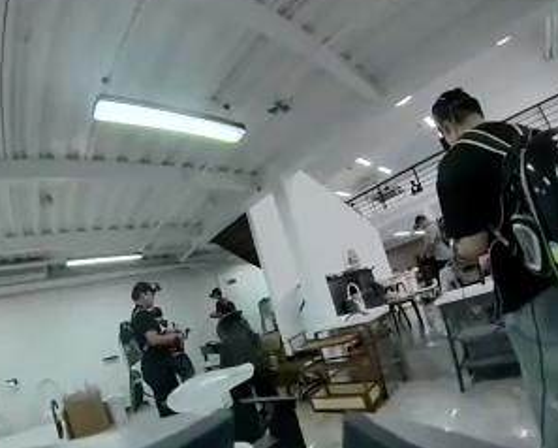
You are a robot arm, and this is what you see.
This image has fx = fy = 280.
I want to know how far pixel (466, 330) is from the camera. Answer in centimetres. 206.3 centimetres
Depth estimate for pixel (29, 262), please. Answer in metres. 3.538 metres
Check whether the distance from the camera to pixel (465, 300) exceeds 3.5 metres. no
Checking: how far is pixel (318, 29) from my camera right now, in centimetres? 201.6 centimetres
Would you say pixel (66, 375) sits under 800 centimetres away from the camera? yes
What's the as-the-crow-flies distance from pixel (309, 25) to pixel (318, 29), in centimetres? 9.4 centimetres
